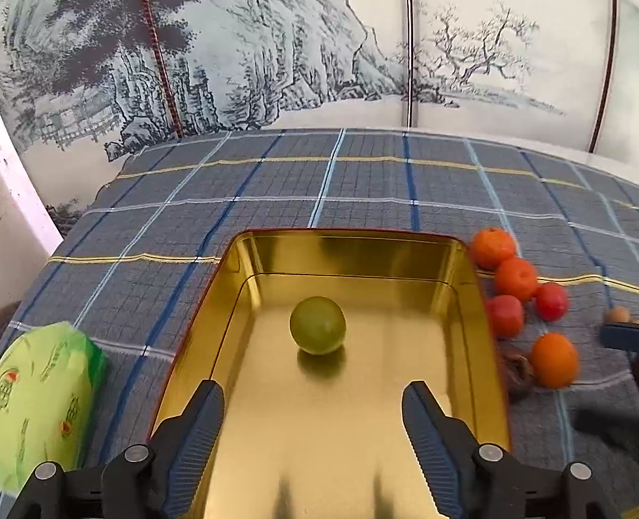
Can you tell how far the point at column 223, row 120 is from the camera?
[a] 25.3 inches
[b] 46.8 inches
a
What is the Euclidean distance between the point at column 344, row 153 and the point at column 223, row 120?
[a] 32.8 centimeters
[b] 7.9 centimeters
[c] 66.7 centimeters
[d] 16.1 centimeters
a
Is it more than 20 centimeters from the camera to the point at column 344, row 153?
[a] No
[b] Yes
b
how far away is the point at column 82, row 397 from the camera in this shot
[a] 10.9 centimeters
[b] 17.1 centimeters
b
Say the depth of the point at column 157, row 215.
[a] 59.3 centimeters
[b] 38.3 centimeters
b
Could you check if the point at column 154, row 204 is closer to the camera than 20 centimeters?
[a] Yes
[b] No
b
